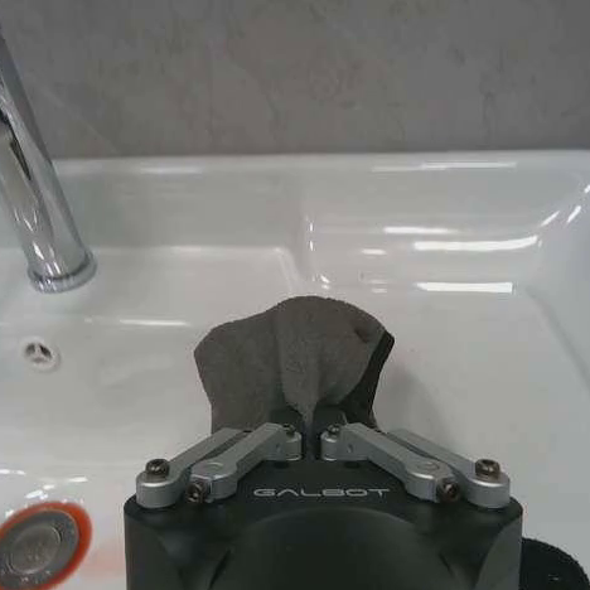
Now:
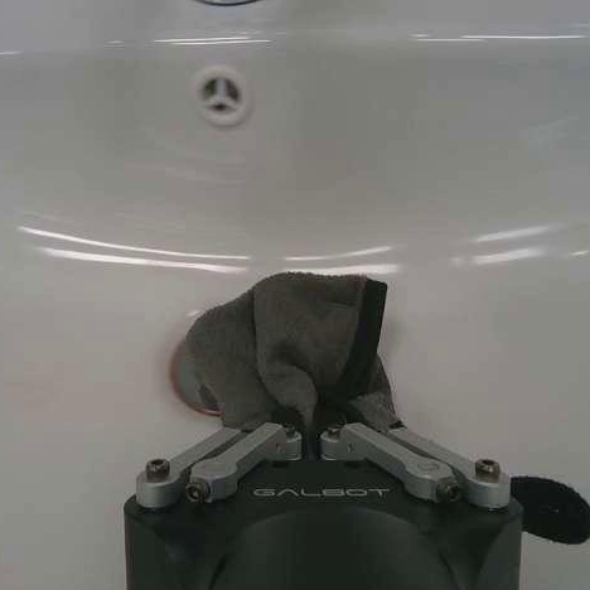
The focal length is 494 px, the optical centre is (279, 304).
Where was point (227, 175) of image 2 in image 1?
[45, 404]
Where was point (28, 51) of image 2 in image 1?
out of view
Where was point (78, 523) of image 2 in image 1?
out of view
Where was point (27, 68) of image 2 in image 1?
out of view
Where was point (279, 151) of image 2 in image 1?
[78, 389]
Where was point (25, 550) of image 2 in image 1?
out of view
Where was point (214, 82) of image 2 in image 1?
[31, 347]
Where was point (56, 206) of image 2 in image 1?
out of view
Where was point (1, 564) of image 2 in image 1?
out of view
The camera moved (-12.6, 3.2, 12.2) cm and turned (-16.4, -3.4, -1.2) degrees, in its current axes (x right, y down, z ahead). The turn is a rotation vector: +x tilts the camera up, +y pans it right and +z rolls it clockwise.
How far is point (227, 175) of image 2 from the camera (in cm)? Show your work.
Same point in image 1: (45, 404)
Lens distortion: small
Without the rotation = (45, 404) rotated by (16.4, 3.4, 1.2) degrees = (83, 256)
Disparity in x = 83 - 227 = -144 px
Pixels from centre = 83 - 279 = -196 px
Depth = (focal length × move right - pixels from centre × move ahead) / disparity = (494 × (-12.6) - (-196) × 12.2) / (-144) = (-6224.4 - (-2391.2)) / (-144) = -3833.2 / (-144) = 26.6 cm
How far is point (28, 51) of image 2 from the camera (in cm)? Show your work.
Same point in image 1: out of view, so can't triangulate
Estimated depth ≈ 24.0 cm
